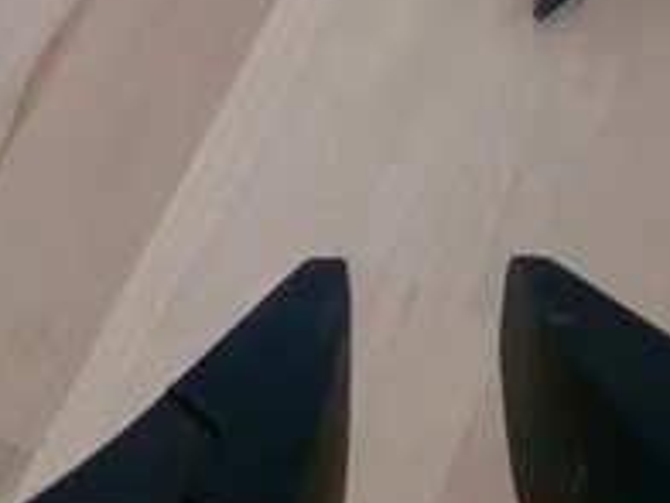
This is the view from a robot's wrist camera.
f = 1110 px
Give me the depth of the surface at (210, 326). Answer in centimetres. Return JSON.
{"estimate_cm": 28.7}

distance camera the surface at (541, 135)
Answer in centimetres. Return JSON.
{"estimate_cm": 29.0}

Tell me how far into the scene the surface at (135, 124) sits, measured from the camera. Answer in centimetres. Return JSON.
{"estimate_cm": 29.6}

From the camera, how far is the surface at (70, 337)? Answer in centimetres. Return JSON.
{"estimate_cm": 28.9}

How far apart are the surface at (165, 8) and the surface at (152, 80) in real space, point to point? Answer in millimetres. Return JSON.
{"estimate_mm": 21}

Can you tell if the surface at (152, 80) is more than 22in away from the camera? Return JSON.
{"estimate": false}

